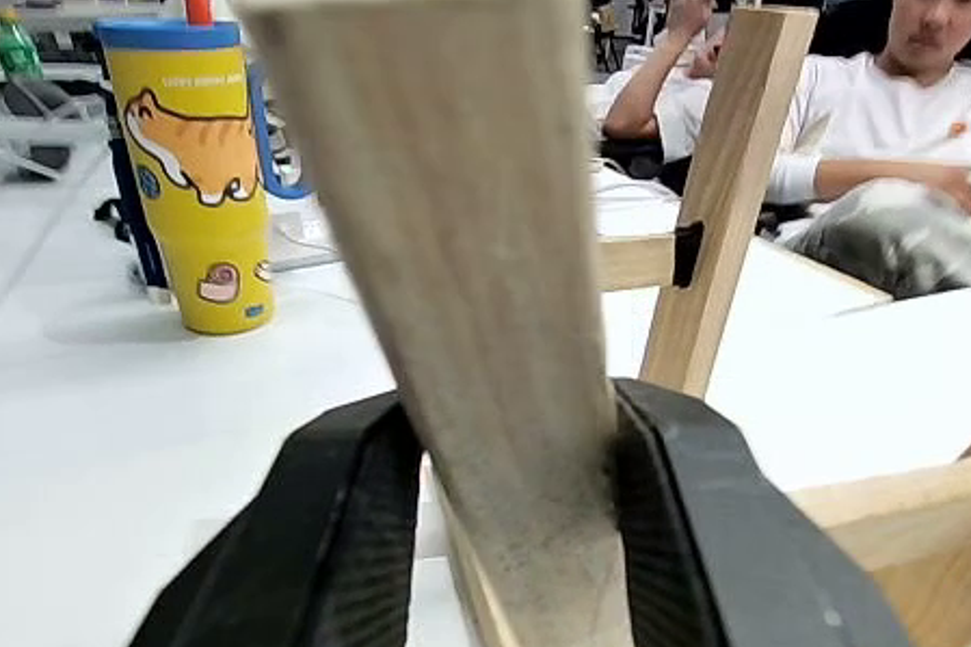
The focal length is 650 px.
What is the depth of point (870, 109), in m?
1.077
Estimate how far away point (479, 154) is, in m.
0.062
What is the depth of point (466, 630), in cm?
23.7
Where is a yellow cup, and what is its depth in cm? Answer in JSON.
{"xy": [178, 74], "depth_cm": 38.4}
